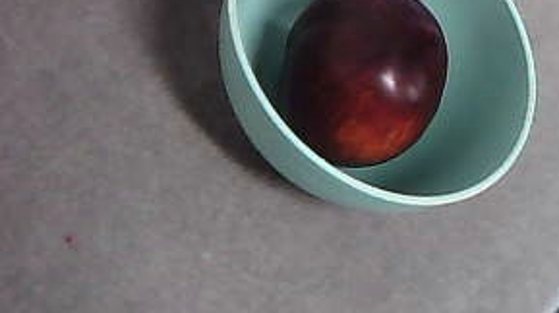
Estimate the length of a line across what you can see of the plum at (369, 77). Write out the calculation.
Real size: about 6.0 cm
Endpoints: (300, 16), (427, 129)
Size in pixels = sqrt((427 - 300)^2 + (129 - 16)^2) = 170 px
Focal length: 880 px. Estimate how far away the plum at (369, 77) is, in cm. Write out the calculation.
Depth = focal length * real size / size in pixels = 880 * 6.0 / 170 = 31.1 cm
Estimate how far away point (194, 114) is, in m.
0.319
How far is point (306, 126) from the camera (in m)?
0.307
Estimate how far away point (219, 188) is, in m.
0.316
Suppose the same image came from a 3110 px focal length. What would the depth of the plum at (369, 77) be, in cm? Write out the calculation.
Depth = focal length * real size / size in pixels = 3110 * 6.0 / 170 = 109.8 cm
